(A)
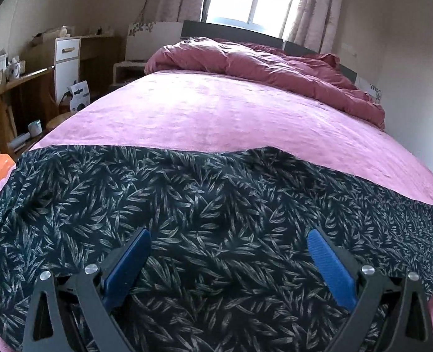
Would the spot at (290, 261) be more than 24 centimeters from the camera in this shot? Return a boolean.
False
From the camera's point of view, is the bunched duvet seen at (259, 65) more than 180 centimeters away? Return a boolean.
False
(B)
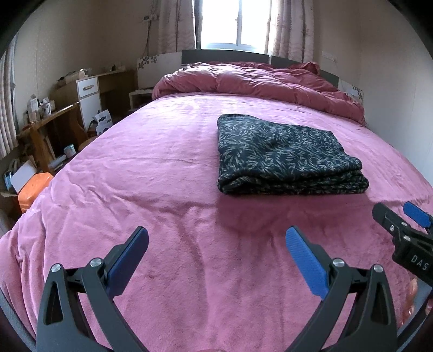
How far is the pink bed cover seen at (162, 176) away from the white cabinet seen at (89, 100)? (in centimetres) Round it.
About 142 centimeters.
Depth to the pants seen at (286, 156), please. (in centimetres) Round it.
About 24 centimeters.
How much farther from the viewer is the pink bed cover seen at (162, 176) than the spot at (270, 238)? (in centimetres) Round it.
About 7 centimeters.
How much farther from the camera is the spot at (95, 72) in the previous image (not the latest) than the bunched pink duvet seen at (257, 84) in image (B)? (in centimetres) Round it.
48 centimeters.
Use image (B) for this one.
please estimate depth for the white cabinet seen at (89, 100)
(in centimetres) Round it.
About 99 centimeters.
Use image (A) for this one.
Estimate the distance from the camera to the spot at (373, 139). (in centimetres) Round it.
About 57 centimeters.
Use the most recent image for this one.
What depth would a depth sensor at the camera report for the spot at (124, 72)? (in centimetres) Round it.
About 143 centimeters.
